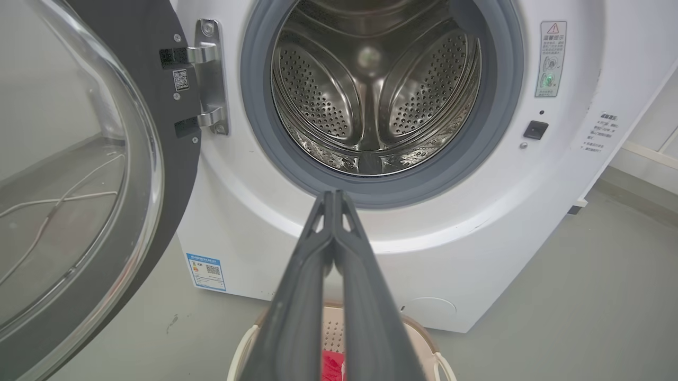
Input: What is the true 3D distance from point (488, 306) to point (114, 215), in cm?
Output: It comes to 60.5 cm.
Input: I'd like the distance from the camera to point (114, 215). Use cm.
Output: About 25.0 cm from the camera.
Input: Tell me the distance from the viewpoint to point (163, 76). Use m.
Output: Point (163, 76) sits about 0.259 m away.
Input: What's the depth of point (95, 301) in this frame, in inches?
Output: It's roughly 8.2 in from the lens.
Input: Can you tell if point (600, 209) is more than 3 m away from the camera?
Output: no
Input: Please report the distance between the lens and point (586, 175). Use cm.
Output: Roughly 32.8 cm from the viewpoint.
